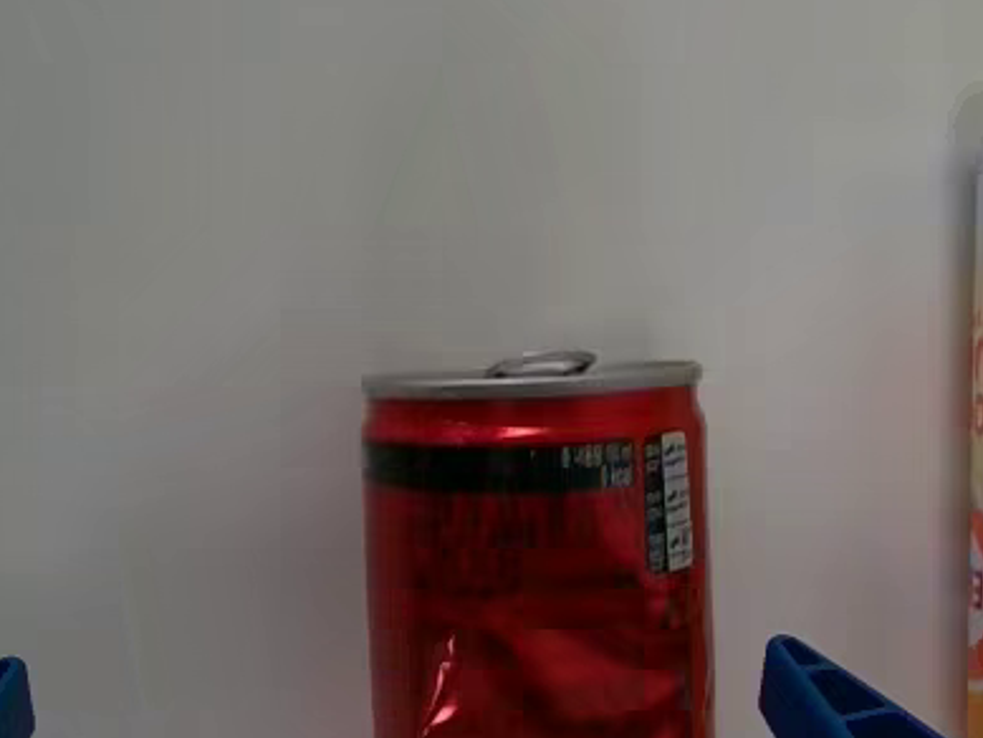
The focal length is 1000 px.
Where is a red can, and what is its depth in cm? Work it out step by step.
Pixel: (542, 665)
Opposite edges: (378, 734), (712, 722)
Size in the image = √((712 − 378)² + (734 − 722)²) = 334 px
Physical size ≈ 4.8 cm
Distance = focal length × physical size / size in the image = 1000 × 4.8 / 334 = 14.4 cm
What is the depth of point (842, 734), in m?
0.12
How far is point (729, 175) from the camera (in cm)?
18.9
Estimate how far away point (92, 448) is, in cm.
17.0
